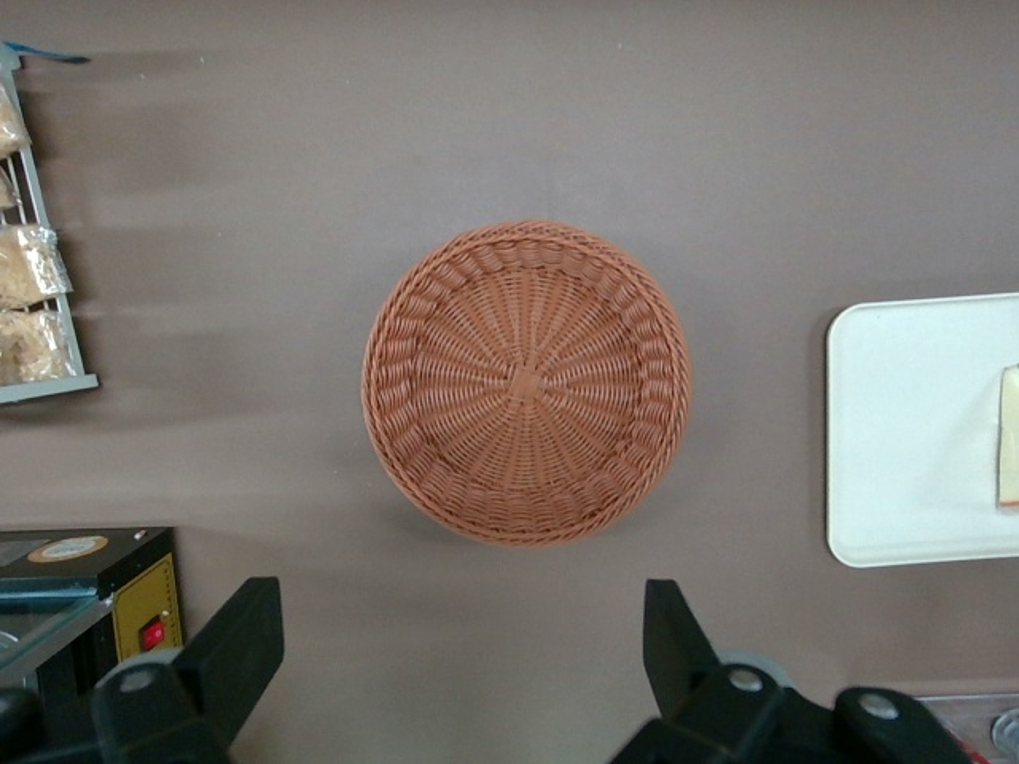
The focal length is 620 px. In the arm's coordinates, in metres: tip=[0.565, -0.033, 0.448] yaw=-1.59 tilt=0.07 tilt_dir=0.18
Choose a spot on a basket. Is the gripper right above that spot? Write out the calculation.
Basket: at (526, 382)
Where the gripper would land: (504, 398)
Gap right in the image: about 0.021 m
Gap up in the image: about 0.015 m
Image right, in the arm's axes = (cos(yaw), sin(yaw)) = (cos(-1.59), sin(-1.59)) = (-0.019, -1.000)
Image up, in the arm's axes = (-sin(yaw), cos(yaw)) = (1.000, -0.019)
Move = gap right * image right + gap up * image up = 0.021 * (-0.019, -1.000) + 0.015 * (1.000, -0.019) = (0.015, -0.021) m
New position = tip + move = (0.565, -0.033) + (0.015, -0.021) = (0.580, -0.054) m
Distance to move = sqrt(0.015^2 + (-0.021)^2) = 0.026 m
Lined up (within 0.02 m)? 0.026 >= 0.02, so no
